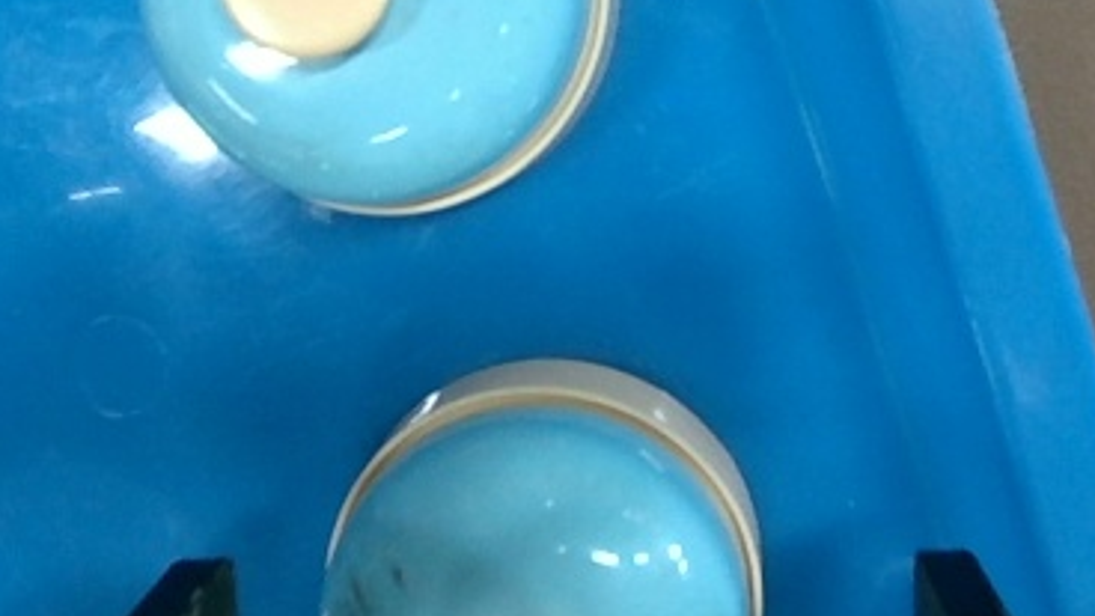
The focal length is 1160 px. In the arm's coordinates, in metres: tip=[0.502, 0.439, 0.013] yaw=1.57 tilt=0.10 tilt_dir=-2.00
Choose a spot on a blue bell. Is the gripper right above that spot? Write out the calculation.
Blue bell: at (540, 602)
Where the gripper would land: (576, 575)
Gap right in the image: about 0.000 m
Gap up in the image: about 0.009 m, after correcting for the viewing angle (in raw pixels, the point is below the landing spot)
Image right, in the arm's axes = (cos(yaw), sin(yaw)) = (cos(1.57), sin(1.57)) = (0.001, 1.000)
Image up, in the arm's axes = (-sin(yaw), cos(yaw)) = (-1.000, 0.001)
Move = gap right * image right + gap up * image up = 0.000 * (0.001, 1.000) + 0.009 * (-1.000, 0.001) = (-0.009, 0.000) m
New position = tip + move = (0.502, 0.439) + (-0.009, 0.000) = (0.493, 0.439) m
Distance to move = sqrt((-0.009)^2 + 0.000^2) = 0.009 m
Lined up (within 0.02 m)? 0.009 < 0.02, so yes
